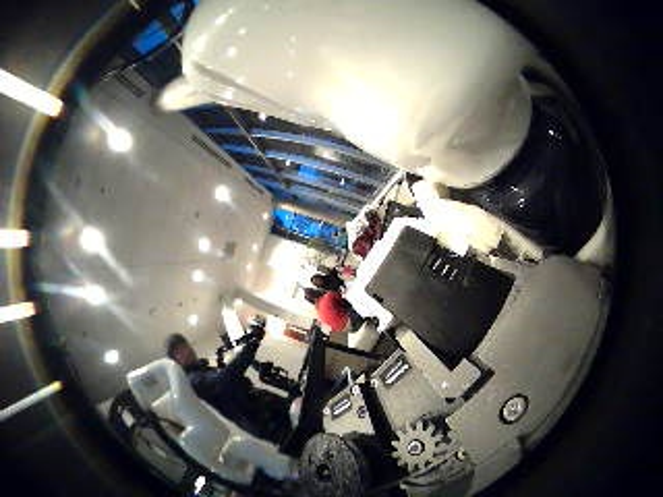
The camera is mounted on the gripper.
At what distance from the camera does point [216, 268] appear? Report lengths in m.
4.243 meters, roughly.
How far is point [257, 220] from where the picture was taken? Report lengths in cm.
About 597.6 centimeters.
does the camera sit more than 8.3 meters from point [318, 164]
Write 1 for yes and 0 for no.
0
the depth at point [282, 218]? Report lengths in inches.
The depth is 278.8 inches.
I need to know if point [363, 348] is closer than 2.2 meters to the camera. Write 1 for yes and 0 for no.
1
